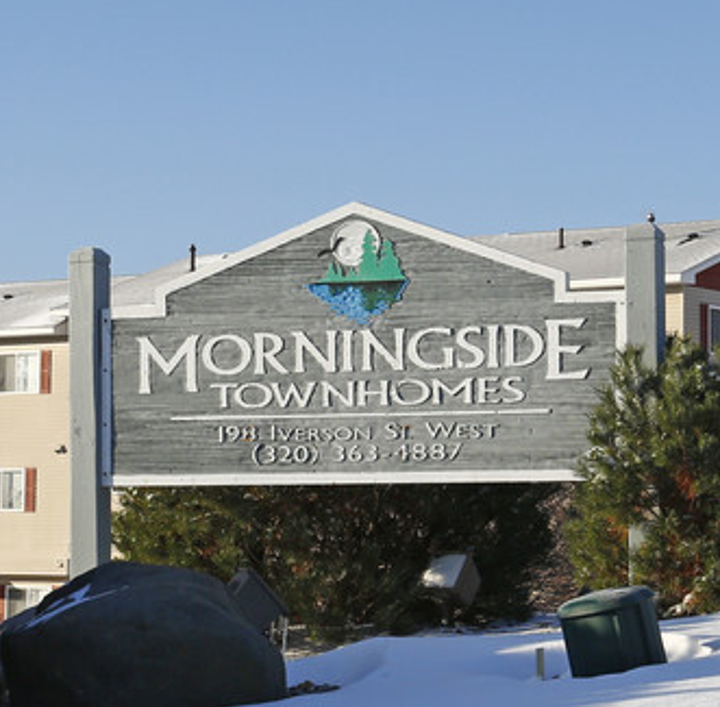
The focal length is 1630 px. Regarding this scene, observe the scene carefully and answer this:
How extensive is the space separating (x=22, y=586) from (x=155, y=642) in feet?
79.5

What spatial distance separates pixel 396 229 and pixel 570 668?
6714 millimetres

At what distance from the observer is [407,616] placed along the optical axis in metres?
18.4

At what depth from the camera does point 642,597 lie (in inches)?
418

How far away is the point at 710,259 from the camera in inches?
1136

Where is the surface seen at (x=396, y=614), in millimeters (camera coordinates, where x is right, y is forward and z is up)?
(414, 18125, -2931)

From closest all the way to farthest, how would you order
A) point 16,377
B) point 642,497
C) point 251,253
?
point 642,497, point 251,253, point 16,377

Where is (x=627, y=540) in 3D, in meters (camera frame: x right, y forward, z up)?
(2.43, 14.61, -1.69)

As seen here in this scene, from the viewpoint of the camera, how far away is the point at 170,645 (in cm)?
1050

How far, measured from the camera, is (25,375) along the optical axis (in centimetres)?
3343

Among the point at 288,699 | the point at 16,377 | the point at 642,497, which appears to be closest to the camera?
the point at 288,699

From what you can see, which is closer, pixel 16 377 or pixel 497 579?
pixel 497 579

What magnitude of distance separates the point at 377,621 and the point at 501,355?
379 cm

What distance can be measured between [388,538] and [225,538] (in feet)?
6.11

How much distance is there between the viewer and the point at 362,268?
16722 mm

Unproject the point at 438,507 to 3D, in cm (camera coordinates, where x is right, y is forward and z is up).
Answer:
(90, 1863, -178)

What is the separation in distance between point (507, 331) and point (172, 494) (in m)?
4.87

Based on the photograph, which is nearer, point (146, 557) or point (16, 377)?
point (146, 557)

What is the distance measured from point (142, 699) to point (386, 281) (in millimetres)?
7106

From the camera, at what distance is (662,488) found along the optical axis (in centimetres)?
1434

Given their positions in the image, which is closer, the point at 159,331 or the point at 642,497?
the point at 642,497

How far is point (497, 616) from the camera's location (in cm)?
1904

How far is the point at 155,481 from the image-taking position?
1721 centimetres
